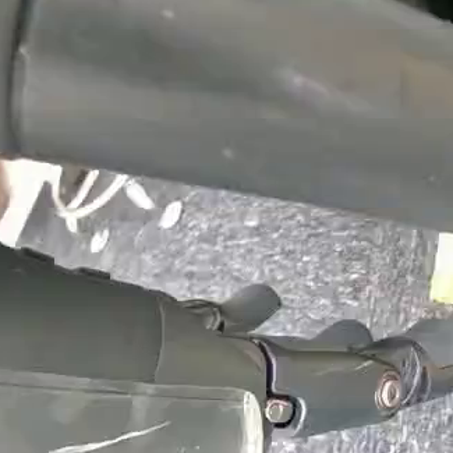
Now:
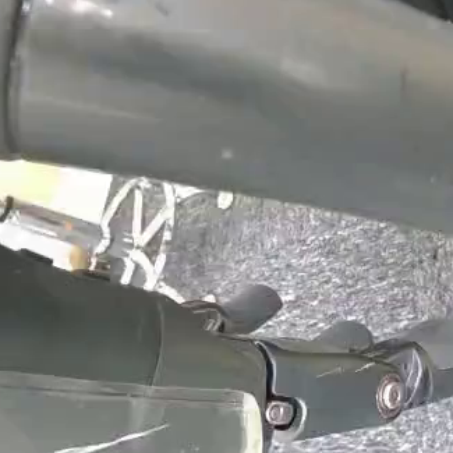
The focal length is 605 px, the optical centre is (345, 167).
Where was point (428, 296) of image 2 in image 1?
[383, 256]
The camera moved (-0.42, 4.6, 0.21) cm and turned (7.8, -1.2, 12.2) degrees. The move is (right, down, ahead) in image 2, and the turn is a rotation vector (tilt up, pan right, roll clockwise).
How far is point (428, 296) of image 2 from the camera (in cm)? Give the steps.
Same point in image 1: (383, 256)
Lens distortion: small
With the camera's turn undone = (383, 256) rotated by (-7.8, 1.2, -12.2) degrees = (424, 330)
Parallax in y = 330 − 296 = 34 px
Pixels from centre = 330 − 167 = 163 px
Depth = (focal length × move down − pixels from centre × move ahead) ÷ parallax = (605 × 4.6 − 163 × 0.21) ÷ 34 = (2783 − 34.23) ÷ 34 = 2748.77 ÷ 34 = 80.8 cm
